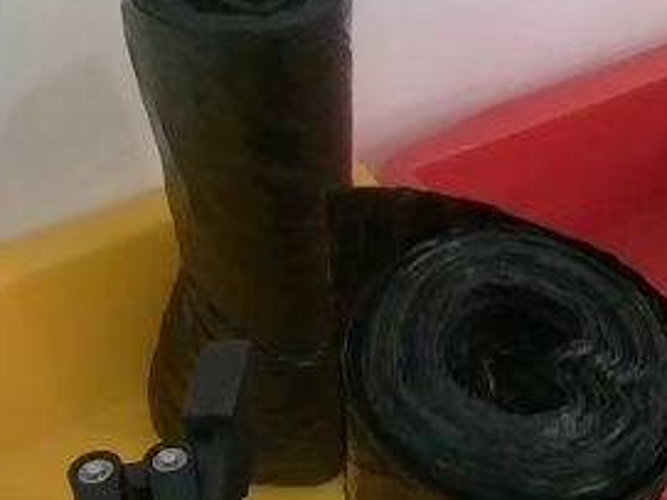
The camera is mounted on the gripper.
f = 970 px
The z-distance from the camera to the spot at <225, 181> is 0.208m.
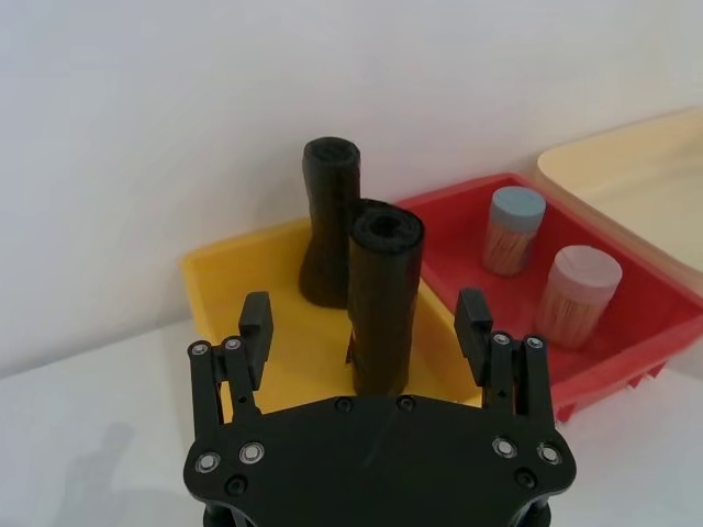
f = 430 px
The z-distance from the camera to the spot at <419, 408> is 0.117m.
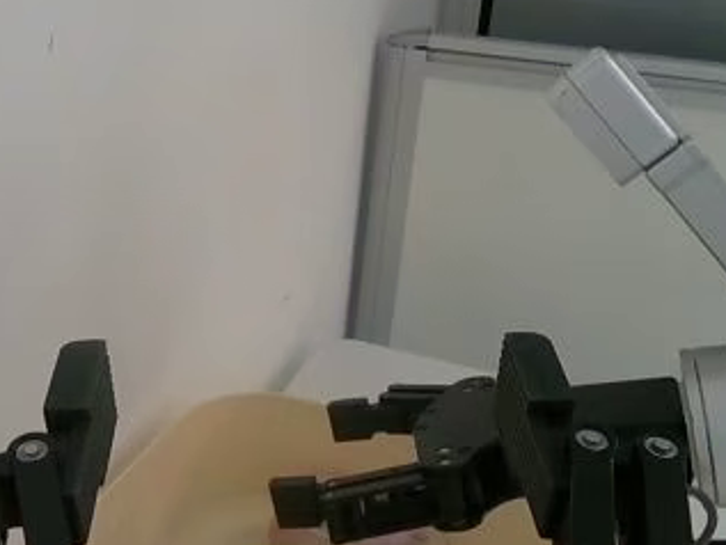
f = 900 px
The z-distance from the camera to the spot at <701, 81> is 0.716m.
